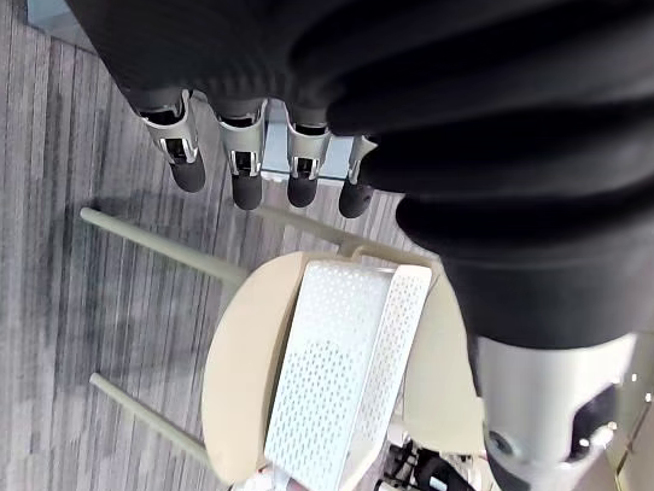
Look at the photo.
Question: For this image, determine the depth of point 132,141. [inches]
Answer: 28.6 inches

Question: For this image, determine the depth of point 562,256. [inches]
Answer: 2.7 inches

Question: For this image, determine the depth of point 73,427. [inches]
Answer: 28.7 inches

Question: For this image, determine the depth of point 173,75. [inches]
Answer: 3.3 inches

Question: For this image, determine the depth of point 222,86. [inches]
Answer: 3.4 inches

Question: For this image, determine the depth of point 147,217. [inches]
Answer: 30.7 inches

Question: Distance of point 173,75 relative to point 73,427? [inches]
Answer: 36.1 inches

